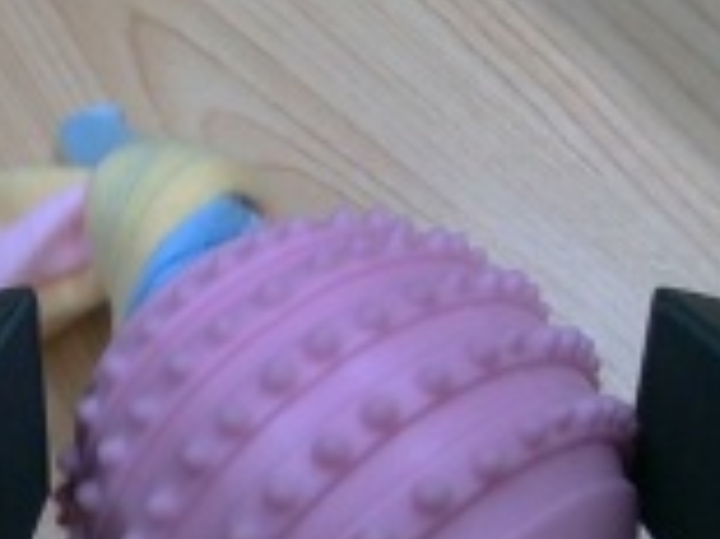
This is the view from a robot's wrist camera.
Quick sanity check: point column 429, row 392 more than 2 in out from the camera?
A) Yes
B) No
A
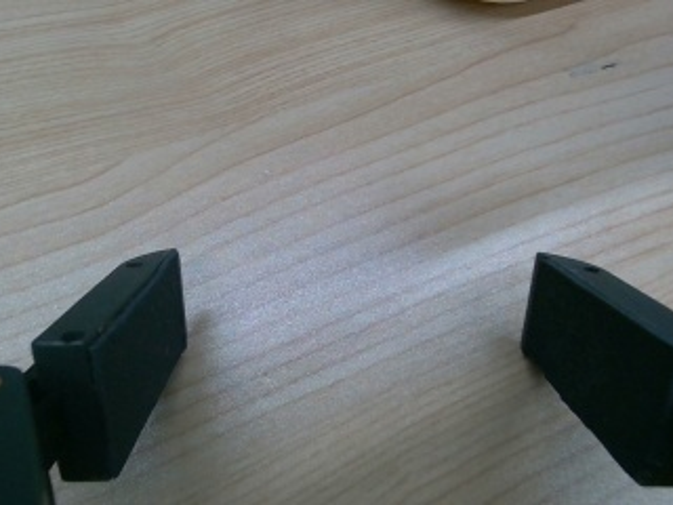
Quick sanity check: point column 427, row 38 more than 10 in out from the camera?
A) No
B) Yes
A
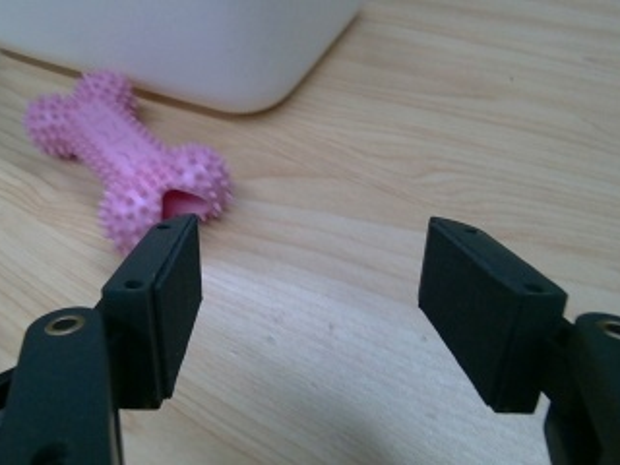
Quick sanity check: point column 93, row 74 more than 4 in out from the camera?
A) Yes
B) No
A
